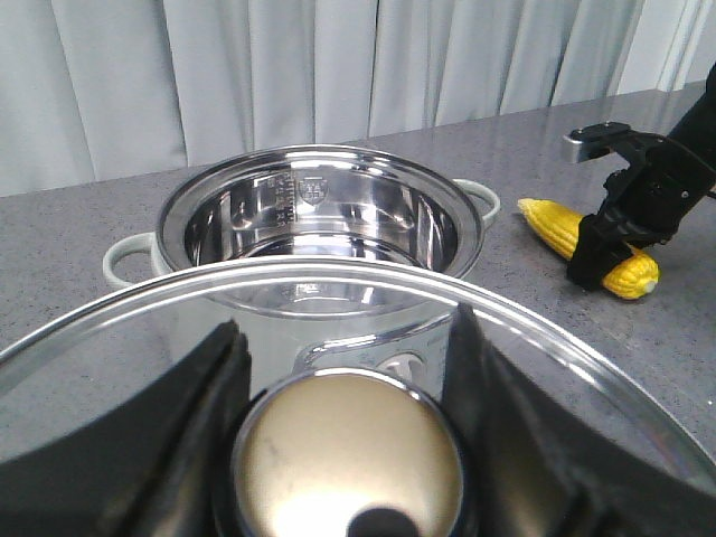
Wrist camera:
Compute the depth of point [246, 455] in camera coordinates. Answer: approx. 0.092 m
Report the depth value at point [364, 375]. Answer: approx. 0.106 m
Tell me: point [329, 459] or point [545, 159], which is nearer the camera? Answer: point [329, 459]
